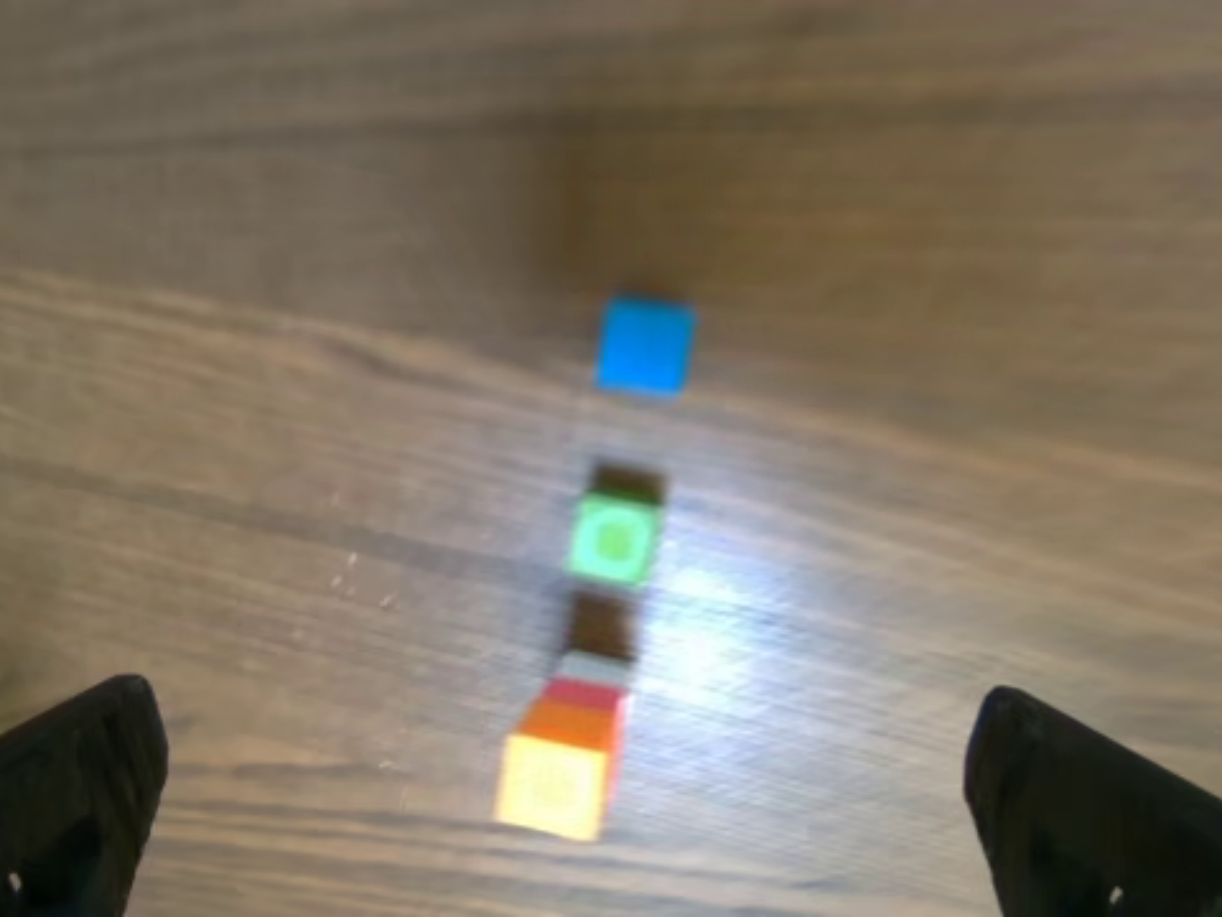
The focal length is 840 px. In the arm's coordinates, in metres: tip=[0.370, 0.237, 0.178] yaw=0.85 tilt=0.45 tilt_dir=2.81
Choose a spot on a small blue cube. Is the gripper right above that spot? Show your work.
Small blue cube: at (640, 360)
Where the gripper would land: (660, 526)
Error right in the image ≈ -0.009 m
Error up in the image ≈ 0.051 m
Image right, in the arm's axes = (cos(yaw), sin(yaw)) = (cos(0.85), sin(0.85)) = (0.660, 0.751)
Image up, in the arm's axes = (-sin(yaw), cos(yaw)) = (-0.751, 0.660)
Move = error right × image right + error up × image up = -0.009 × (0.660, 0.751) + 0.051 × (-0.751, 0.660) = (-0.044, 0.027) m
Goal = tip + move = (0.370, 0.237) + (-0.044, 0.027) = (0.326, 0.264) m
Distance to move = √((-0.044)² + 0.027²) = 0.052 m
Lined up (within 0.02 m)? 0.052 ≥ 0.02, so no
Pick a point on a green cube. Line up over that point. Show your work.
Green cube: at (617, 526)
Where the gripper would land: (660, 526)
Error right in the image ≈ -0.014 m
Error up in the image ≈ 0.000 m
Image right, in the arm's axes = (cos(yaw), sin(yaw)) = (cos(0.85), sin(0.85)) = (0.660, 0.751)
Image up, in the arm's axes = (-sin(yaw), cos(yaw)) = (-0.751, 0.660)
Move = error right × image right + error up × image up = -0.014 × (0.660, 0.751) + 0.000 × (-0.751, 0.660) = (-0.009, -0.011) m
Goal = tip + move = (0.370, 0.237) + (-0.009, -0.011) = (0.361, 0.226) m
Distance to move = √((-0.009)² + (-0.011)²) = 0.014 m
Lined up before the move (within 0.02 m)? 0.014 < 0.02, so yes
